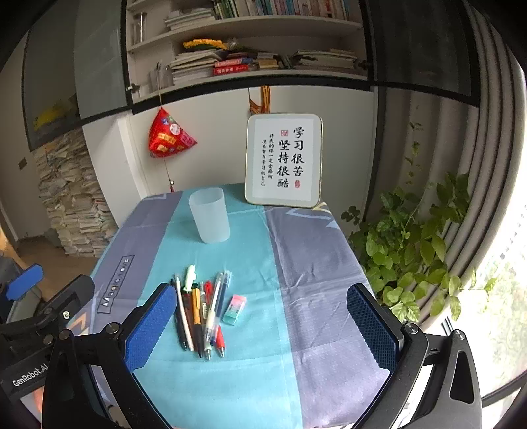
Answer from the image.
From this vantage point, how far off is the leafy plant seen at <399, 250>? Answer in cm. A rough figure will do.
About 51 cm
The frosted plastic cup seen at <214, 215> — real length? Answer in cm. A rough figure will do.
About 11 cm
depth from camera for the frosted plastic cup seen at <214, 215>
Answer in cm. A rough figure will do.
About 38 cm
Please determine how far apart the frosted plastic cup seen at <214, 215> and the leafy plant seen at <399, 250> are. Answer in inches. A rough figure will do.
About 21 in
